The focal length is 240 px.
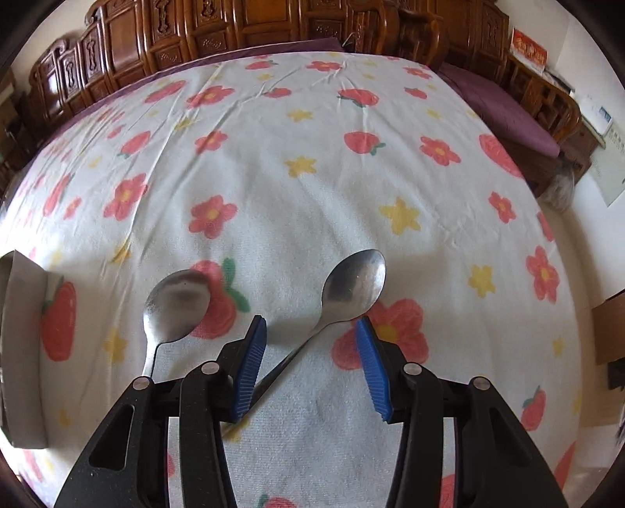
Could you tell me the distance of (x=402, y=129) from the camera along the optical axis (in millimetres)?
204

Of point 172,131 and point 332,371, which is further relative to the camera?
point 172,131

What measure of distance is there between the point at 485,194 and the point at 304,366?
20.8 cm

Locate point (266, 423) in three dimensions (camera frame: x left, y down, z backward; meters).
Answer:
(0.023, 0.084, -0.105)

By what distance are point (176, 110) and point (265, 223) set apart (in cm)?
24.6

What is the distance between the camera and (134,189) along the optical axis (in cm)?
17.4

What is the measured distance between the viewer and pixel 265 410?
0.108m

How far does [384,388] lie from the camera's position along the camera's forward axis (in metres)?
0.072

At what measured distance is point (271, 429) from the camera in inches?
4.08

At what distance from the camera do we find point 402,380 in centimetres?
7.3

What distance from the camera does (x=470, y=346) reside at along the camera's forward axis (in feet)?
0.393

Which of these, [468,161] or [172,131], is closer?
[468,161]

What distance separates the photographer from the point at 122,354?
0.379 feet

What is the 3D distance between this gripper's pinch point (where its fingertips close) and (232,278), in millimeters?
57

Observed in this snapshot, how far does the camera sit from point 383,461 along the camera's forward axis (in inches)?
3.71

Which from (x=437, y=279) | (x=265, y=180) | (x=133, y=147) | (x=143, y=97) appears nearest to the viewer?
(x=437, y=279)

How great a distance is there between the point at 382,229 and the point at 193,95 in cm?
32.2

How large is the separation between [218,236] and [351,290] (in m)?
0.092

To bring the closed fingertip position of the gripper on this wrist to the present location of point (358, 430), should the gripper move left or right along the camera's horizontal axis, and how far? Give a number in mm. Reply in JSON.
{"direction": "right", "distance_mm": 24}

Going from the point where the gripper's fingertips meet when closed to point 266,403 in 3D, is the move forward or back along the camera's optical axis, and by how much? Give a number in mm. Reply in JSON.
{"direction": "back", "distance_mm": 20}

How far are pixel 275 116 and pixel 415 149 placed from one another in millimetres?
141

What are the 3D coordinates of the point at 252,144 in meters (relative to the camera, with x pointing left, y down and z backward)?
(0.052, -0.106, -0.190)

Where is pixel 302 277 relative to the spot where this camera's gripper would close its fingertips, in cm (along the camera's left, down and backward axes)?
(0.6, -2.9, -1.0)

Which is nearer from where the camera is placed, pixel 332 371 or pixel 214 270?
pixel 332 371

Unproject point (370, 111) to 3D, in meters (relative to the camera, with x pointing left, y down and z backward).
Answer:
(-0.063, -0.163, -0.217)

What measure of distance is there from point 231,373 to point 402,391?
0.195ft

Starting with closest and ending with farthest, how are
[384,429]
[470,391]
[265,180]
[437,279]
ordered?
[470,391], [384,429], [437,279], [265,180]
